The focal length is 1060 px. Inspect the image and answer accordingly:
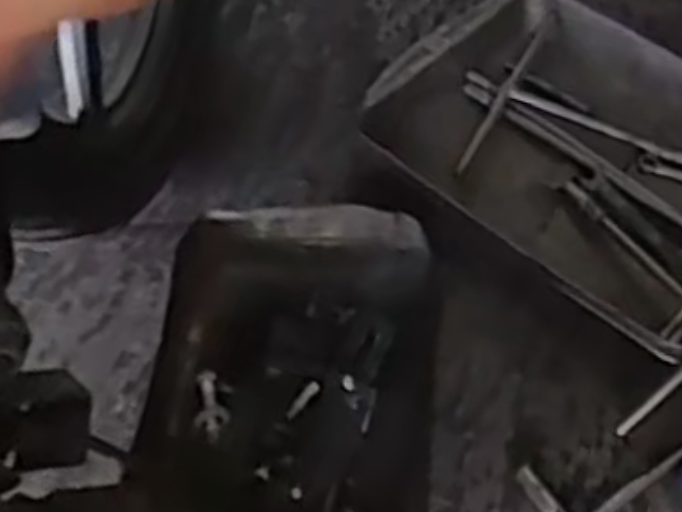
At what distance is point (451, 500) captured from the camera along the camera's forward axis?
708mm

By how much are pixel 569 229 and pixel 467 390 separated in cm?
15.0

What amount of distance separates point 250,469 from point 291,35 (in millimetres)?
402

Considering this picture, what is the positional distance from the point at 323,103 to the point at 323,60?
38 mm

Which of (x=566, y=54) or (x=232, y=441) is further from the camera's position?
(x=566, y=54)

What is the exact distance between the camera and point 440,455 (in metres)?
0.723

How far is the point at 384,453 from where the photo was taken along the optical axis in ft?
2.388

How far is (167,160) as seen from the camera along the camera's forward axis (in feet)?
2.856

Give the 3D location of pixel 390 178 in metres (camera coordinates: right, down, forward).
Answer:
(0.039, -0.059, 0.819)

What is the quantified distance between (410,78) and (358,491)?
327 millimetres

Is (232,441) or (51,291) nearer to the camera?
(232,441)

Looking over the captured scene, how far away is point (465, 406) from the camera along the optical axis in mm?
744

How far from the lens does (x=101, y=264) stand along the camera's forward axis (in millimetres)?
857

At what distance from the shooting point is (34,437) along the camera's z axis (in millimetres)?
471

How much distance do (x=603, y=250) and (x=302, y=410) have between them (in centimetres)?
24.5

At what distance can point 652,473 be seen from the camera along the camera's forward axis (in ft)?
2.231

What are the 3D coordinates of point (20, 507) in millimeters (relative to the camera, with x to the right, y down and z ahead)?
(-112, 90, 440)

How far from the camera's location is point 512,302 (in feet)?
2.509

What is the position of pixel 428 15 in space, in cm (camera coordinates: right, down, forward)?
(7.8, -21.8, 96.0)

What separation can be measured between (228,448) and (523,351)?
0.204m
